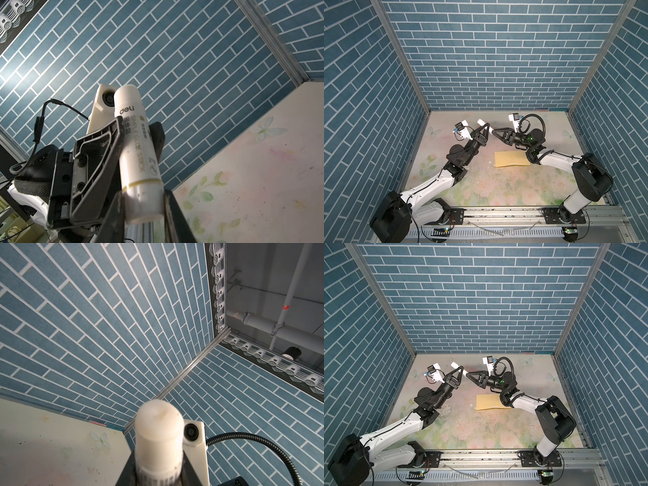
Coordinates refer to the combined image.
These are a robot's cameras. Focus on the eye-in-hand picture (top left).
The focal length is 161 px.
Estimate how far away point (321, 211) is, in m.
0.286
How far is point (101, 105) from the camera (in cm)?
19.9
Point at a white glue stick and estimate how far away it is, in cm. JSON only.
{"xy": [136, 152], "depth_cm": 10.2}
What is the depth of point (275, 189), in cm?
37.0
